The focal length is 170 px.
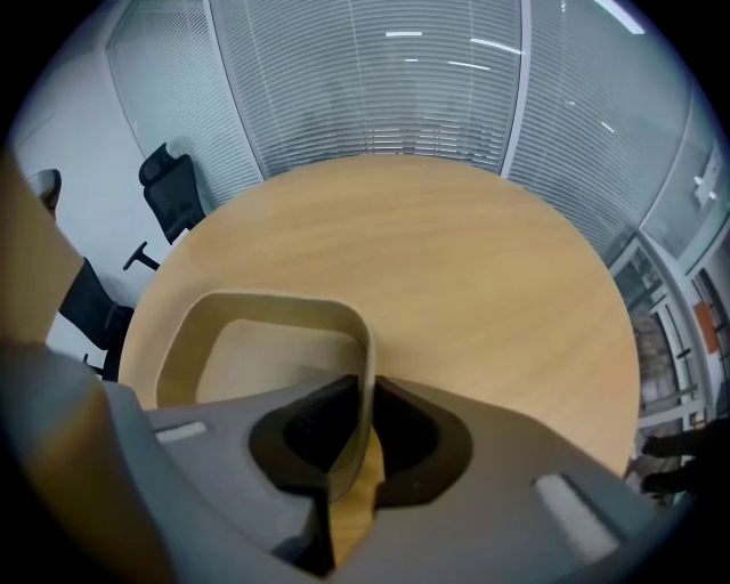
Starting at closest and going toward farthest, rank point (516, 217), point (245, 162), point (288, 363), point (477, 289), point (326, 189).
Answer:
point (288, 363) → point (477, 289) → point (516, 217) → point (326, 189) → point (245, 162)

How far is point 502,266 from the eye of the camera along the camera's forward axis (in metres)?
0.176

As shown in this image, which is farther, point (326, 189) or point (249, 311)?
point (326, 189)

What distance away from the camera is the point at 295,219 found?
28.3 centimetres

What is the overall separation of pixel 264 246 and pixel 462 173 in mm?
509

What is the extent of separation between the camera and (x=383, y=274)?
0.605 ft

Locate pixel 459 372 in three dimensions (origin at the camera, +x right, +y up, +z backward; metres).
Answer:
(0.072, -0.064, -0.117)

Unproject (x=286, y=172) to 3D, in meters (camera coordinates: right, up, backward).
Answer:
(-0.297, 0.439, -0.538)

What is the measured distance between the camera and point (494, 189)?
31.7 centimetres

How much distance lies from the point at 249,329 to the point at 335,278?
0.100 metres

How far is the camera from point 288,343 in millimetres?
131

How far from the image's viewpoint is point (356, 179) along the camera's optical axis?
0.380 metres

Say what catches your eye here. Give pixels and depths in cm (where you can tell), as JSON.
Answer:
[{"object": "thin wall", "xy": [363, 375]}, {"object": "container", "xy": [258, 354], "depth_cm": 12.7}]

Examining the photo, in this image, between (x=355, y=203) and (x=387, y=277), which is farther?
(x=355, y=203)

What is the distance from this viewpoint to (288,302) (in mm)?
125

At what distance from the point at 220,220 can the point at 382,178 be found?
43.1 centimetres

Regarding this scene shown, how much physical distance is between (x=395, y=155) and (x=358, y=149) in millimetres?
172

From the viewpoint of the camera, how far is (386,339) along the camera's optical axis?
14.1cm
